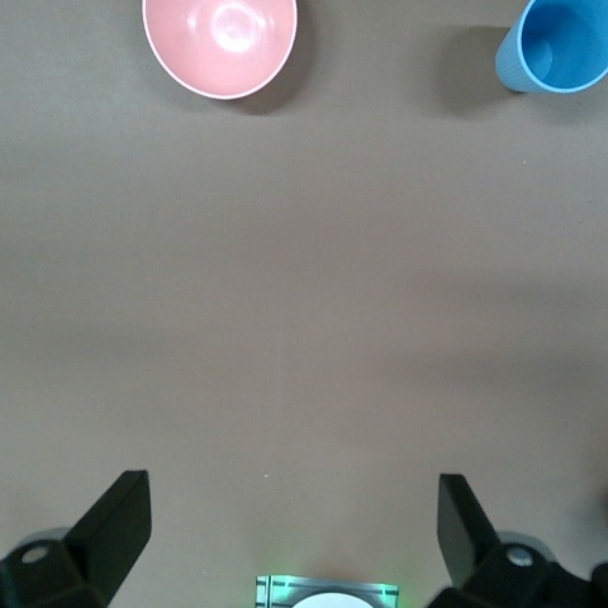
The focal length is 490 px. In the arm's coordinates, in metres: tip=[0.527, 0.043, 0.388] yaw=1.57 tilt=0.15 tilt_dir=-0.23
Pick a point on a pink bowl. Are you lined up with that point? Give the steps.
Pink bowl: at (222, 47)
Spot straight below the gripper: (330, 267)
Offset right in the image ≈ -0.101 m
Offset up in the image ≈ 0.219 m
Image right, in the arm's axes = (cos(yaw), sin(yaw)) = (cos(1.57), sin(1.57)) = (0.001, 1.000)
Image up, in the arm's axes = (-sin(yaw), cos(yaw)) = (-1.000, 0.001)
Move = offset right · image right + offset up · image up = -0.101 · (0.001, 1.000) + 0.219 · (-1.000, 0.001) = (-0.219, -0.101) m
Goal = tip + move = (0.527, 0.043) + (-0.219, -0.101) = (0.308, -0.058) m
Length of the move = √((-0.219)² + (-0.101)²) = 0.241 m
Lined up (within 0.02 m)? 0.241 ≥ 0.02, so no
